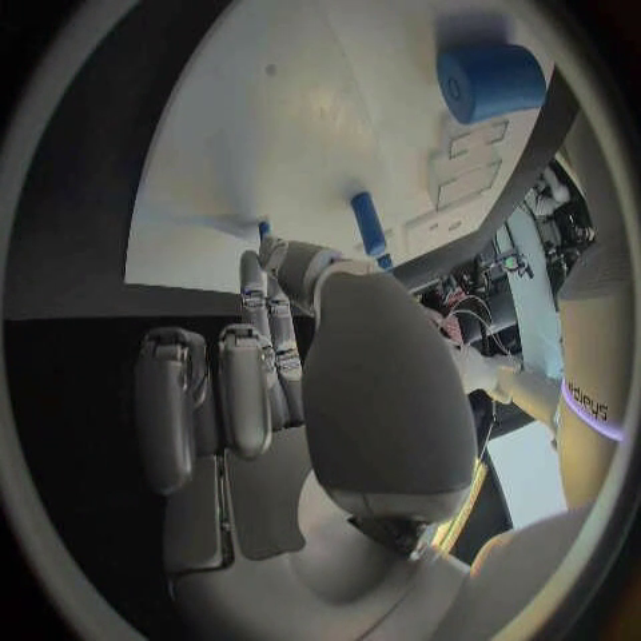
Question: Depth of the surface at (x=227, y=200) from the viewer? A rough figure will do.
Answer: 4in.

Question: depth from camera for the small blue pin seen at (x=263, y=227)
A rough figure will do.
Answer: 5in.

